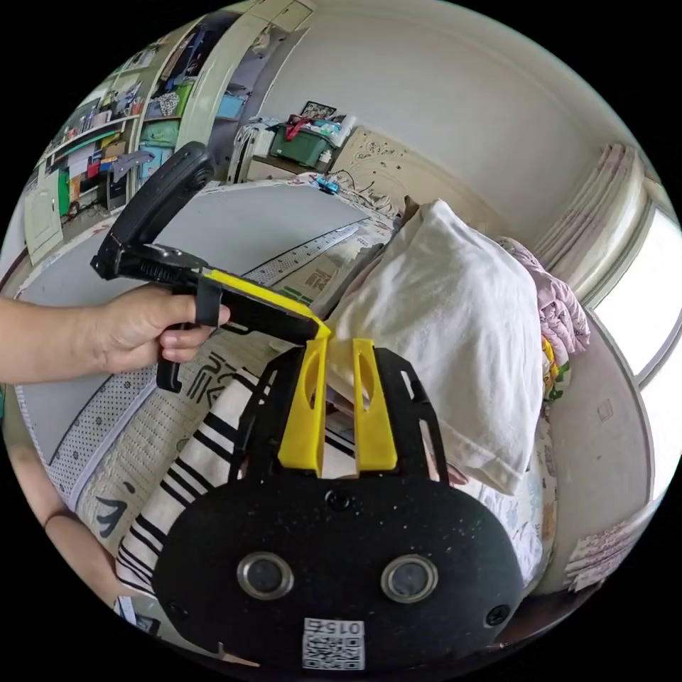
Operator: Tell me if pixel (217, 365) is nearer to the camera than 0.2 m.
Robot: no
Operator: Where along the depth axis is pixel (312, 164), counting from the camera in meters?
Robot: 1.358 m
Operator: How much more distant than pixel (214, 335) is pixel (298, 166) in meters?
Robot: 1.048 m
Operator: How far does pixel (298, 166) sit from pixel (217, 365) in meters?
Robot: 1.902 m
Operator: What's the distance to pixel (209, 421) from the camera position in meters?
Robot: 0.177 m
